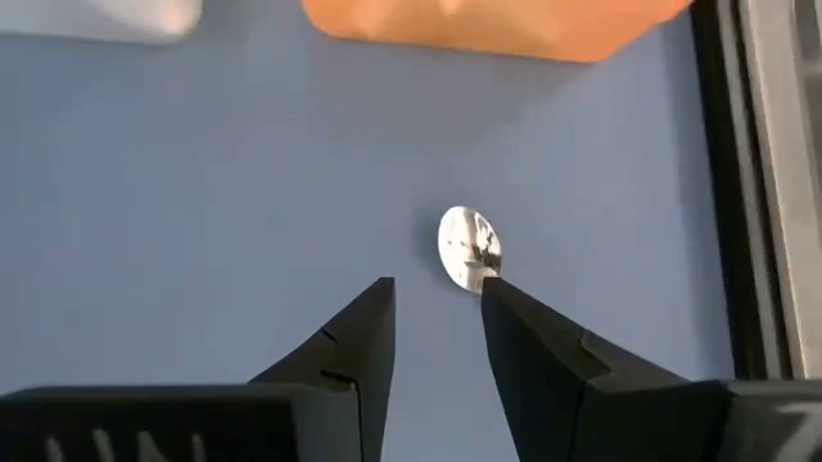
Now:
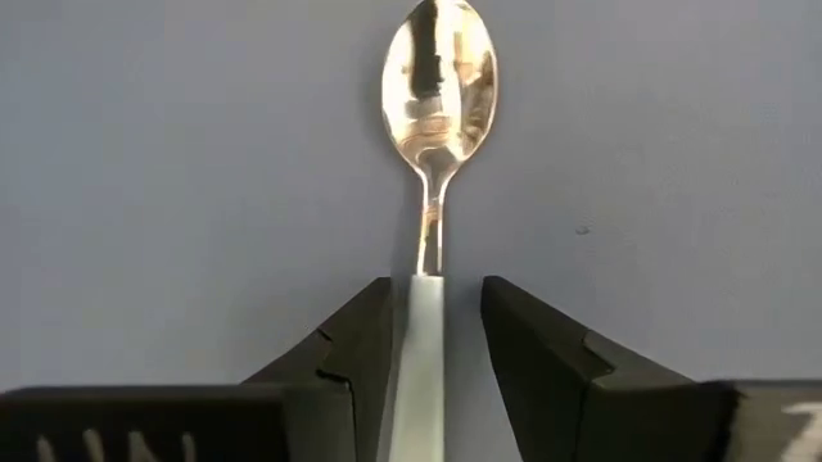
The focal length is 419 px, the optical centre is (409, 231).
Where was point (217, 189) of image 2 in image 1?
[323, 256]
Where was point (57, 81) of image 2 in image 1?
[225, 174]
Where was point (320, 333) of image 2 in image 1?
on the gripper
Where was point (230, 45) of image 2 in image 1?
[342, 175]
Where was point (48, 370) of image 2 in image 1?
[186, 358]
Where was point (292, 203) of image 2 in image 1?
[368, 271]
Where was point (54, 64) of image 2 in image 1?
[225, 164]
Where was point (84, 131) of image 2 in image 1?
[238, 208]
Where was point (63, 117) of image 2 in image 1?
[226, 197]
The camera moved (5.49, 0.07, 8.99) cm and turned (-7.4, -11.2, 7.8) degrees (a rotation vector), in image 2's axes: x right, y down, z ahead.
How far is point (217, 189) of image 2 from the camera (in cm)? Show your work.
Match in image 1: (323, 256)
Lens distortion: small
Corrected for the turn = (323, 256) rotated by (7.4, 11.2, -7.8) degrees = (406, 208)
Shift in x = 406 - 217 = 189 px
Pixels from centre = 406 - 409 = -3 px
Depth = (focal length * move right - pixels from centre * move ahead) / shift = (419 * 5.49 - (-3) * 8.99) / 189 = (2300.31 - (-26.97)) / 189 = 2327.28 / 189 = 12.3 cm
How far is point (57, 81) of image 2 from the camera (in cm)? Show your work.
Match in image 1: (225, 174)
Lens distortion: small
Corrected for the turn = (225, 174) rotated by (7.4, 11.2, -7.8) degrees = (304, 142)
Shift in x = 304 - 57 = 247 px
Pixels from centre = 304 - 409 = -105 px
Depth = (focal length * move right - pixels from centre * move ahead) / shift = (419 * 5.49 - (-105) * 8.99) / 247 = (2300.31 - (-943.95)) / 247 = 3244.26 / 247 = 13.1 cm
